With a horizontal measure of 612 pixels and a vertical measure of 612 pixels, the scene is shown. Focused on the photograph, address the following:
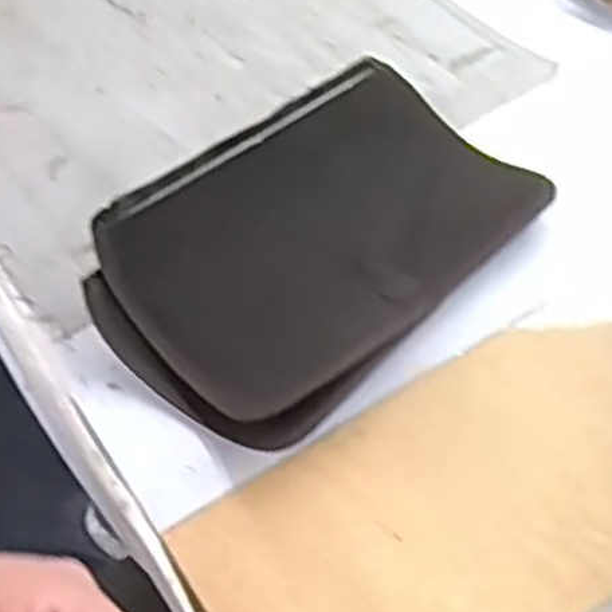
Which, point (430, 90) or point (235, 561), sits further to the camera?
point (430, 90)

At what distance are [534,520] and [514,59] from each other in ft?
1.071

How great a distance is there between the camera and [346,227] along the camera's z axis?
0.489 meters

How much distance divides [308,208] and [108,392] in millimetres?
140

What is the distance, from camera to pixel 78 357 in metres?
0.477

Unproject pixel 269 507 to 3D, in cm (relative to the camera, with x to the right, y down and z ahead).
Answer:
(-1.7, 9.3, 42.5)

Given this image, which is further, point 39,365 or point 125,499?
point 39,365

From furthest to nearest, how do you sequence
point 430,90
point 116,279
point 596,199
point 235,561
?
point 430,90 > point 596,199 > point 116,279 > point 235,561

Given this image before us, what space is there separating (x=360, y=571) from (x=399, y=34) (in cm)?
38.9

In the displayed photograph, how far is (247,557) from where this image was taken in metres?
0.412

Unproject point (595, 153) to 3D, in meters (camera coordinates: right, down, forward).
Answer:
(0.169, -0.089, 0.561)

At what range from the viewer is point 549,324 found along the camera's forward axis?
19.26 inches

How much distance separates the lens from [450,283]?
1.565 feet

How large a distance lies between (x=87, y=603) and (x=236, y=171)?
11.34 inches

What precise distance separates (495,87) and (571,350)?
20.7 centimetres

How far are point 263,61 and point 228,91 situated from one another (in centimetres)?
4.1

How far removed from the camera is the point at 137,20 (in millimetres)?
667

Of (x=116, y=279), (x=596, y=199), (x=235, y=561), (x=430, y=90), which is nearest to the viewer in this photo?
(x=235, y=561)

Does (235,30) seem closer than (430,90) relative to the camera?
No

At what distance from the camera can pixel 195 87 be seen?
2.036ft

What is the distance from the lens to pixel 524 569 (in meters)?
0.412

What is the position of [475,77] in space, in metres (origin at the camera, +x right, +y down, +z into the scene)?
(0.110, -0.148, 0.621)

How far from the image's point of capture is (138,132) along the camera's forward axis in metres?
0.593
